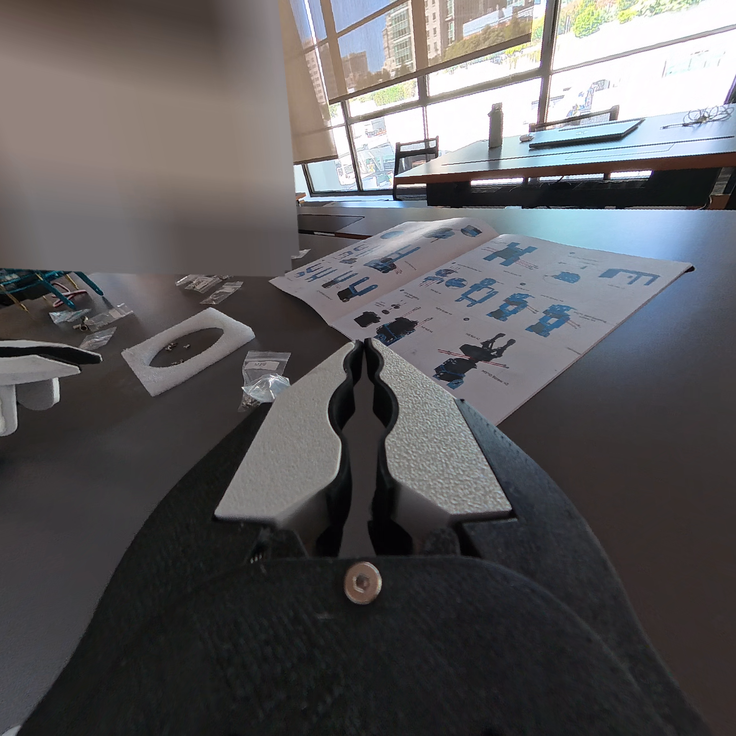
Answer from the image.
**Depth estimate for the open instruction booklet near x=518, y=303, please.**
29.9 centimetres

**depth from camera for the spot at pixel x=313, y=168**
493.9 centimetres

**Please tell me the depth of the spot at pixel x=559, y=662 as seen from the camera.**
4.2 centimetres

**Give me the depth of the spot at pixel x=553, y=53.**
244.2 centimetres

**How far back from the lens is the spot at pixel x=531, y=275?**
33.3 centimetres

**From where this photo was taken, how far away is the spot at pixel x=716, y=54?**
198.6 centimetres

